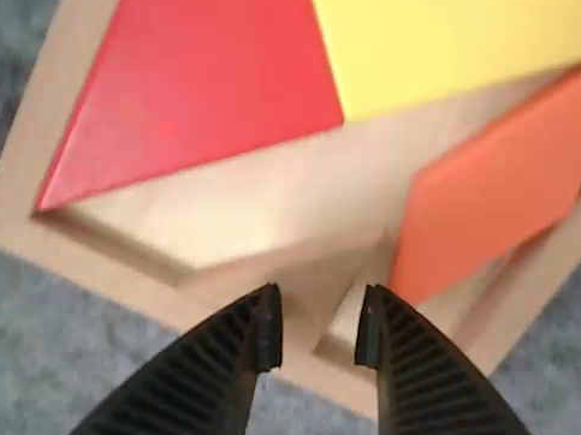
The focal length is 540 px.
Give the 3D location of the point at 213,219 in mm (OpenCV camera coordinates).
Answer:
(-17, 0, 125)

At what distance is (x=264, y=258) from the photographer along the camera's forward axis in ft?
0.412

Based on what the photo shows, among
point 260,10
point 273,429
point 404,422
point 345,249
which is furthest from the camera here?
point 273,429

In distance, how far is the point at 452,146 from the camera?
0.384ft

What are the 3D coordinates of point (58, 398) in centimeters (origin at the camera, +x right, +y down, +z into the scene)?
(-6.0, 4.7, 14.6)

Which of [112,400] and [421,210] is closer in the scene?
[112,400]

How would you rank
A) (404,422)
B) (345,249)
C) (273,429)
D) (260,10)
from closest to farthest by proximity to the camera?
1. (404,422)
2. (260,10)
3. (345,249)
4. (273,429)

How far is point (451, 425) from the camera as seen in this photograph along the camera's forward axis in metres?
0.082

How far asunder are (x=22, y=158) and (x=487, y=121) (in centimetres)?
9.8

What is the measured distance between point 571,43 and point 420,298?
63mm

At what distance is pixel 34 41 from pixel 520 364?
137mm

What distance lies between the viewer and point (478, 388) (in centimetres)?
8.9

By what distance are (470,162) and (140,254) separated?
0.251 ft

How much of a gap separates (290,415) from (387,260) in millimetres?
52

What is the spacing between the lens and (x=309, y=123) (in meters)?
0.111

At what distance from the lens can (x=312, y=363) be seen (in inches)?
5.15

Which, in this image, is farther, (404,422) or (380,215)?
(380,215)

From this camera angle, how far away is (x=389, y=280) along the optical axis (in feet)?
0.423

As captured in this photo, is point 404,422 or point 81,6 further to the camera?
point 81,6

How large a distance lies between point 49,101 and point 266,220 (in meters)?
0.050

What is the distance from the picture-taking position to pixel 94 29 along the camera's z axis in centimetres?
10.8

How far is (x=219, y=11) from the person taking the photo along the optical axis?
0.105 m

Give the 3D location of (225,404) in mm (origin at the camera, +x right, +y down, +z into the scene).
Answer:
(-10, 30, 88)
